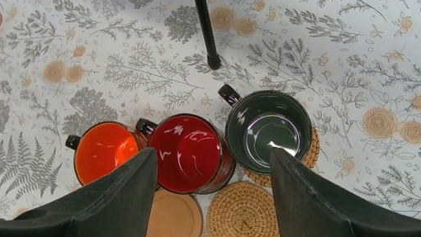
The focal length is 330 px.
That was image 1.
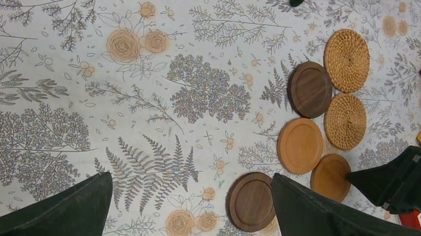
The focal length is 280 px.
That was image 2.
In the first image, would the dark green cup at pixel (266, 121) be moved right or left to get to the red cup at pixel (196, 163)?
left
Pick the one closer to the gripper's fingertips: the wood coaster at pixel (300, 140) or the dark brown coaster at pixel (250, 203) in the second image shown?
dark brown coaster
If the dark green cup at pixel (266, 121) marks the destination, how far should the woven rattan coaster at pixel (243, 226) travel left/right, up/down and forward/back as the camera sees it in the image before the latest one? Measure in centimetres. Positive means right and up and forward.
(3.0, 13.4, -0.1)
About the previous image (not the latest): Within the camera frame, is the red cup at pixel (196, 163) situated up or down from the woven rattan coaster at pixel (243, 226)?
up
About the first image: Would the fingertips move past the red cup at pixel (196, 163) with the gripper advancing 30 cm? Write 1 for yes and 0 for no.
1
